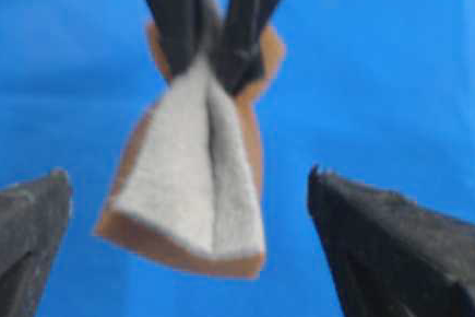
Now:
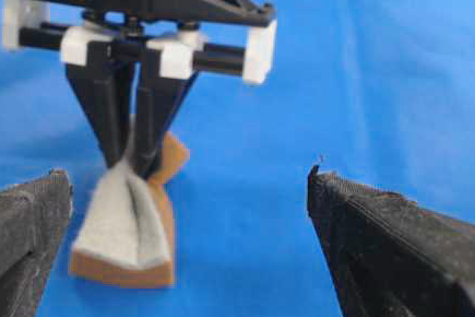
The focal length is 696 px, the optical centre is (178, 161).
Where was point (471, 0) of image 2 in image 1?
out of view
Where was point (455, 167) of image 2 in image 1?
out of view
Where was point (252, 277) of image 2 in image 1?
hidden
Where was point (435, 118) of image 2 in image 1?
out of view
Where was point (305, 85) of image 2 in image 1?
out of view
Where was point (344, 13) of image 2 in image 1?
out of view
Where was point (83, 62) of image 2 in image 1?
moved
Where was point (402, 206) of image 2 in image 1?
on the gripper
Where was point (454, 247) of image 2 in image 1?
on the gripper
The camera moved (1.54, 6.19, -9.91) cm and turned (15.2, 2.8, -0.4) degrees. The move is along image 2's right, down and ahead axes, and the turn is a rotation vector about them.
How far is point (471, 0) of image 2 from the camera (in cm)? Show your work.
In image 1: out of view, so can't triangulate
Depth: about 53.2 cm
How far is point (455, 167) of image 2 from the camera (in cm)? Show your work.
In image 1: out of view, so can't triangulate
Depth: about 43.0 cm
